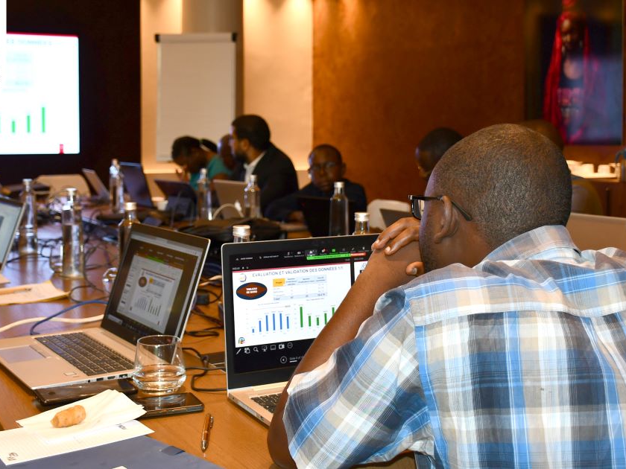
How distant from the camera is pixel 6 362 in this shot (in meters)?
1.82

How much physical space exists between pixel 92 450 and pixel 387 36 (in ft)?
25.2

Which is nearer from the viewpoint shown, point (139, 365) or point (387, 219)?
point (139, 365)

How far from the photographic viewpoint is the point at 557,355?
3.29 ft

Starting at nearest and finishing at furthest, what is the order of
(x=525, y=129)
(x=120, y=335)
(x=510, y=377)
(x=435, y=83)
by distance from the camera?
(x=510, y=377), (x=525, y=129), (x=120, y=335), (x=435, y=83)

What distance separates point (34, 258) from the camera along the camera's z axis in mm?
3540

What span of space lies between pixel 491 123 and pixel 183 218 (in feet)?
11.8

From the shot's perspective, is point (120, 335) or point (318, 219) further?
point (318, 219)

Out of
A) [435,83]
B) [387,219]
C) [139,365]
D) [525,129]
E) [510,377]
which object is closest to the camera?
[510,377]

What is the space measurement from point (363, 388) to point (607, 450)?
32cm

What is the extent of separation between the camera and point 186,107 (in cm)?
893

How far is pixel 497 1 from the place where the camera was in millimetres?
7170

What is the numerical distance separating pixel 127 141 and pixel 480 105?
3965 millimetres

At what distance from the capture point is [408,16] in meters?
8.22

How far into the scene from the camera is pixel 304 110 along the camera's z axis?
992cm

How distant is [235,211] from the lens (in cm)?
446

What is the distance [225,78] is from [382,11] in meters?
1.86

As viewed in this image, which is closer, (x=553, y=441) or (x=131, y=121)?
(x=553, y=441)

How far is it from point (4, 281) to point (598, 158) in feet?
16.1

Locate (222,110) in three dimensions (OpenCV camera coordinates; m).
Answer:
(-1.00, -1.38, 8.90)

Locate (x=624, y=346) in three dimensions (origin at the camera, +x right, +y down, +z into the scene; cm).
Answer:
(41, 15, 105)

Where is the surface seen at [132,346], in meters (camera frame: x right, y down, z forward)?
(-0.44, 0.28, 1.98)

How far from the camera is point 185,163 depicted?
7.18 metres
